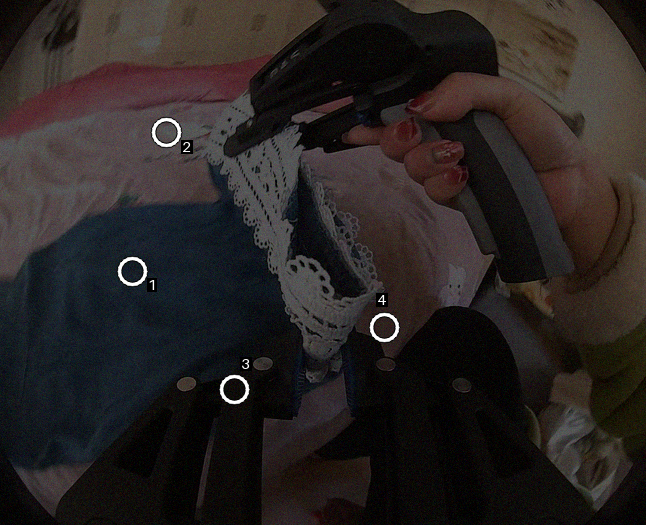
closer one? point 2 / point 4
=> point 4
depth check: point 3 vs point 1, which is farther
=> point 1
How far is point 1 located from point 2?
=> 38.4 cm
